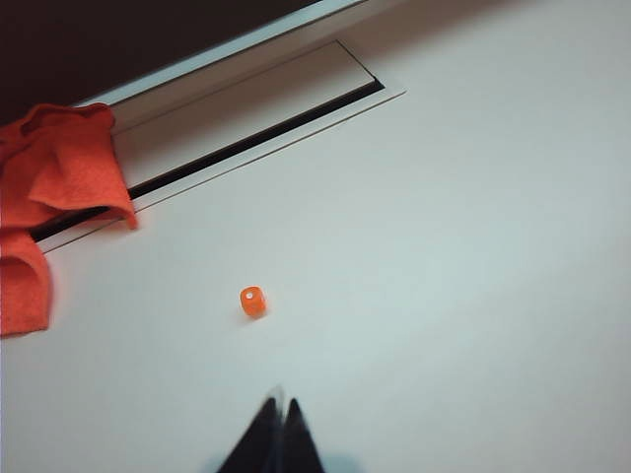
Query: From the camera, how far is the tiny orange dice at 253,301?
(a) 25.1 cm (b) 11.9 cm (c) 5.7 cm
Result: a
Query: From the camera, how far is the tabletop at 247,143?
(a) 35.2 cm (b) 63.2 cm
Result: a
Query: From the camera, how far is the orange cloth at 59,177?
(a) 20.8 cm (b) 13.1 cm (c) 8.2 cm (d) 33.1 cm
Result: d
